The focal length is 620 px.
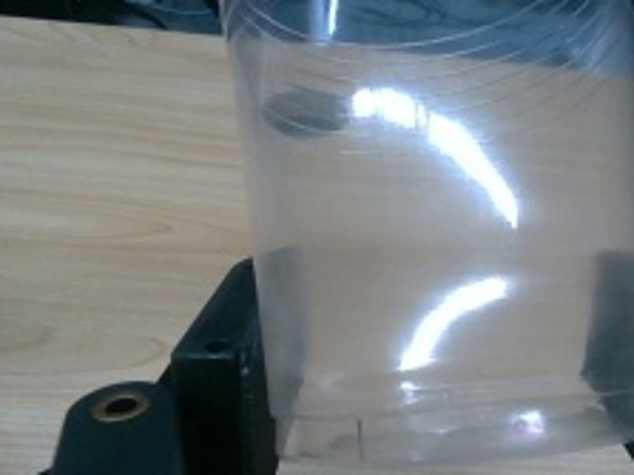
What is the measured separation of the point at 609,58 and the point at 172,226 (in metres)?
0.228

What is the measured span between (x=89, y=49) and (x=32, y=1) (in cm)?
126.1

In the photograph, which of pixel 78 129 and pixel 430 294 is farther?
pixel 78 129

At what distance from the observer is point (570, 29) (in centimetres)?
7.0

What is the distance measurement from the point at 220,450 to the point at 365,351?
20 millimetres

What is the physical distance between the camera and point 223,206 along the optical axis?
286 mm

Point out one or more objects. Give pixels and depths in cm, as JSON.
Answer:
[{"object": "cup", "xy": [439, 214], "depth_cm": 7.0}]

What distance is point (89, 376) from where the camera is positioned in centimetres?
21.8

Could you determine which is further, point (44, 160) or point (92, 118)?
point (92, 118)

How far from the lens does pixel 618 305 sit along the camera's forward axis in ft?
0.228

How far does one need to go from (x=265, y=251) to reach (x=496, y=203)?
28 mm

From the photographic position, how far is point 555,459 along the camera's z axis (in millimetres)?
189

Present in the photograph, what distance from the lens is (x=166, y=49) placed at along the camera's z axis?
401mm

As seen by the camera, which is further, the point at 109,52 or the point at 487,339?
the point at 109,52

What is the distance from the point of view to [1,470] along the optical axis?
0.193 m

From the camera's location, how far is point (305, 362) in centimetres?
7.3

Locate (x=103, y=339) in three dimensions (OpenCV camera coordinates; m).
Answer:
(-0.076, 0.037, 0.230)

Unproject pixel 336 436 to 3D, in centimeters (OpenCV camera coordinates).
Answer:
(0.2, 2.3, 7.0)
